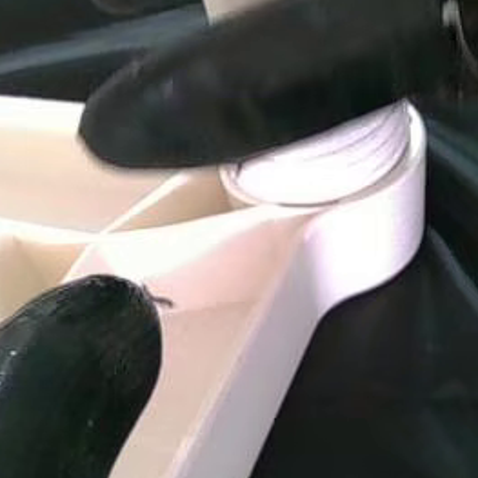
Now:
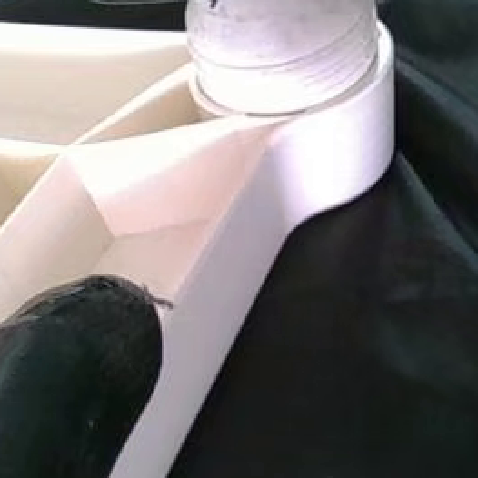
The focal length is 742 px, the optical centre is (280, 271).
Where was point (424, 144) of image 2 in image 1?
[458, 221]
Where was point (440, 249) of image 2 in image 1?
[477, 334]
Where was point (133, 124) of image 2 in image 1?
[163, 211]
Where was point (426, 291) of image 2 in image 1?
[464, 379]
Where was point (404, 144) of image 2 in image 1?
[436, 219]
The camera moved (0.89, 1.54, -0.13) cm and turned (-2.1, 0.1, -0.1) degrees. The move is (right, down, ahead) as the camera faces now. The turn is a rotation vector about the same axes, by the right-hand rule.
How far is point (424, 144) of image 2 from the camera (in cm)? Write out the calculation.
Match in image 1: (458, 221)
Lens distortion: small
Without the rotation = (458, 221) rotated by (2.1, -0.1, 0.1) degrees = (457, 194)
Shift in y = 194 - 144 = 50 px
Pixels from centre = 194 - 271 = -77 px
Depth = (focal length * move down - pixels from centre * move ahead) / shift = (742 * 1.54 - (-77) * (-0.13)) / 50 = (1142.68 - 10.01) / 50 = 1132.67 / 50 = 22.7 cm
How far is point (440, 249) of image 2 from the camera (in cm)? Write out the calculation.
Match in image 1: (477, 334)
Lens distortion: small
Without the rotation = (477, 334) rotated by (2.1, -0.1, 0.1) degrees = (475, 307)
Shift in y = 307 - 249 = 58 px
Pixels from centre = 307 - 271 = 36 px
Depth = (focal length * move down - pixels from centre * move ahead) / shift = (742 * 1.54 - 36 * (-0.13)) / 58 = (1142.68 - (-4.68)) / 58 = 1147.36 / 58 = 19.8 cm
